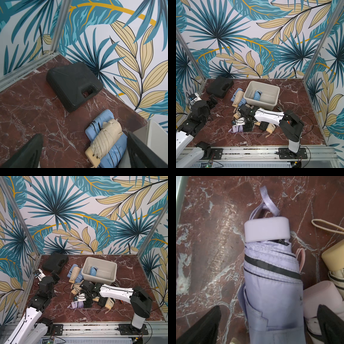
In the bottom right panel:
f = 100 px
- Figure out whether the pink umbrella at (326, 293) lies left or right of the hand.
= right
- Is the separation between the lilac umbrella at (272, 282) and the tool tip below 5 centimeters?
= yes
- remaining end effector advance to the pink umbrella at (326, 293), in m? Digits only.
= 0.022
